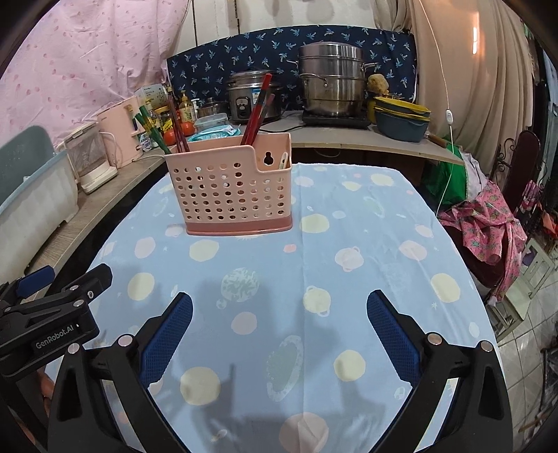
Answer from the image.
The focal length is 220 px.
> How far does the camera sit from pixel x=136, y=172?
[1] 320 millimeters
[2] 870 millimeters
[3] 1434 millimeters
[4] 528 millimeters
[4]
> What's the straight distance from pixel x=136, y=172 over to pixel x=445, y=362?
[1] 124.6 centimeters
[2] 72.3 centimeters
[2]
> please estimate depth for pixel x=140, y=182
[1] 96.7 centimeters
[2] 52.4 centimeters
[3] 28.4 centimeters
[2]
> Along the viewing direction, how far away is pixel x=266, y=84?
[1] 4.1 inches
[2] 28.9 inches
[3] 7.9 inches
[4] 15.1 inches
[3]
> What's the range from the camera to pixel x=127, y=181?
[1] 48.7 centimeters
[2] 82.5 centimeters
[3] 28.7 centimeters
[1]
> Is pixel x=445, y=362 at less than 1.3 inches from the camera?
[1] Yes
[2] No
[2]
